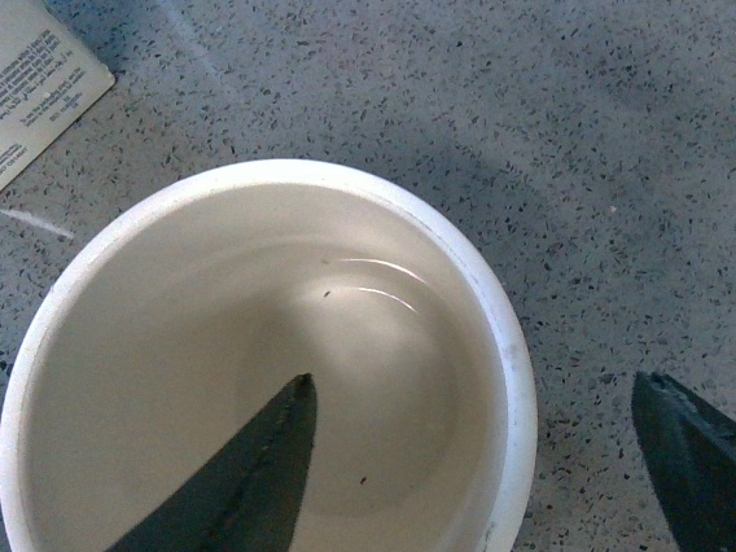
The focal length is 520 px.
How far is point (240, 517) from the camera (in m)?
0.070
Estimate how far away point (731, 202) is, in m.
0.193
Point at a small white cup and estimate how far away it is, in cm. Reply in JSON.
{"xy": [421, 458], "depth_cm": 17.4}
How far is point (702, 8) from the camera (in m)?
0.214
